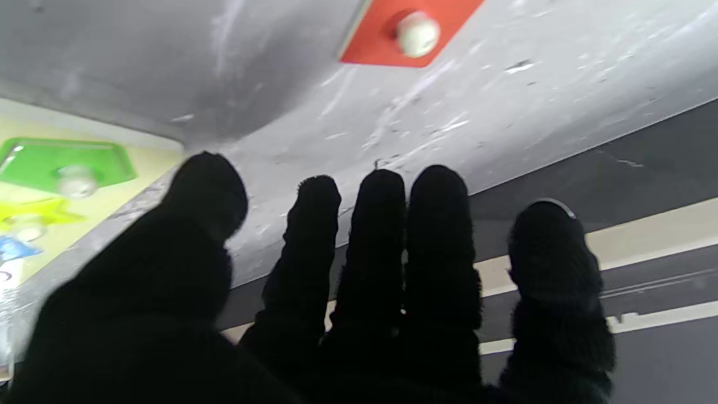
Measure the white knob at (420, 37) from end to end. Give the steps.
Real size ≈ 1.4 cm
Edges: (409, 15), (428, 52)
Size in the image = sqrt((428 - 409)^2 + (52 - 15)^2) = 42 px
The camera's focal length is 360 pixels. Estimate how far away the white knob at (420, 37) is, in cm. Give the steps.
Depth = focal length * real size / size in the image = 360 * 1.4 / 42 = 12.0 cm
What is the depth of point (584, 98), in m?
0.235
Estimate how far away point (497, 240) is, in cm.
40.5
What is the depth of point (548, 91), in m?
0.210
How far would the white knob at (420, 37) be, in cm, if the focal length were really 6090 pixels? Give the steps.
Depth = focal length * real size / size in the image = 6090 * 1.4 / 42 = 203.0 cm
